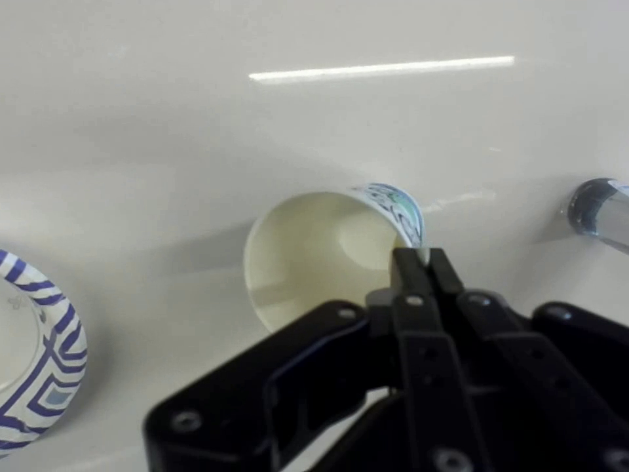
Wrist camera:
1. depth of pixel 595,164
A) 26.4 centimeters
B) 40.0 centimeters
B
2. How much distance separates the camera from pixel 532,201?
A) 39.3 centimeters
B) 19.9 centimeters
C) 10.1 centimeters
A
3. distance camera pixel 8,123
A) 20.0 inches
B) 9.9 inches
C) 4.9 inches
B
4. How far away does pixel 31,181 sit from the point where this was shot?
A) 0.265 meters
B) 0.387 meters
A
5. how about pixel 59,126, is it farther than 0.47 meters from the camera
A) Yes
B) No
B
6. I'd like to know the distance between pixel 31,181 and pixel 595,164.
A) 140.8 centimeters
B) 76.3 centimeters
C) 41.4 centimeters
C
